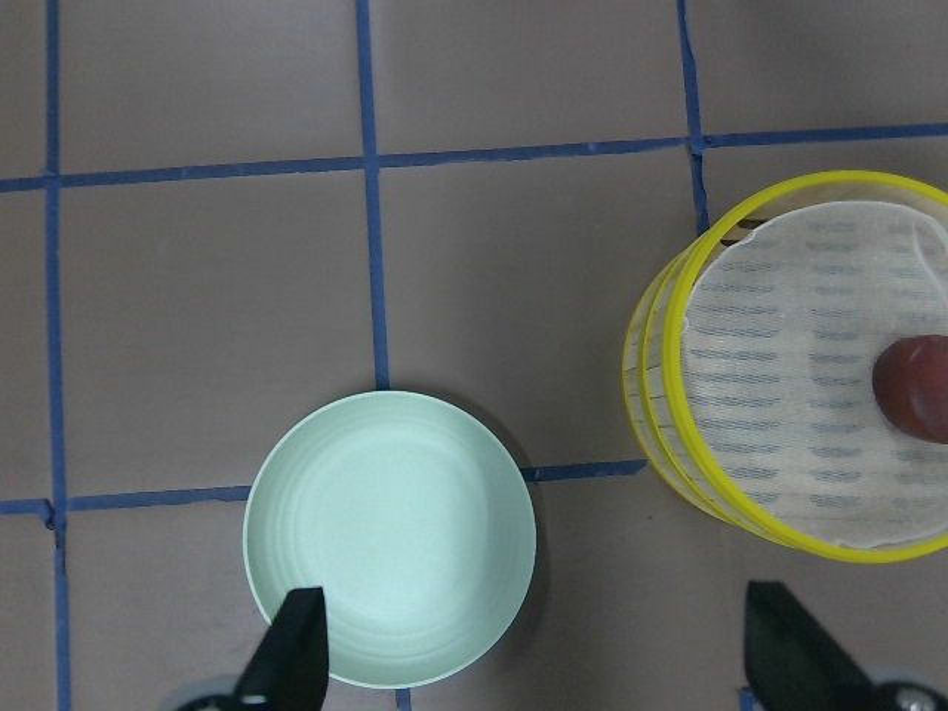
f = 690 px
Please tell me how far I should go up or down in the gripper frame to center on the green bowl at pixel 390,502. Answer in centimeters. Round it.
It's 8 cm down.
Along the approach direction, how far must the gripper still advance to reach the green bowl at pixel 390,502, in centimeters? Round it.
That'd be 32 cm.
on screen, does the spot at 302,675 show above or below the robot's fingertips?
The spot at 302,675 appears below the robot's fingertips in the picture.
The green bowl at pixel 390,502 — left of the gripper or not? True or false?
true
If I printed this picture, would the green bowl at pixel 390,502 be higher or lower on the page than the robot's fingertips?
In the picture, the green bowl at pixel 390,502 appears higher than the robot's fingertips.
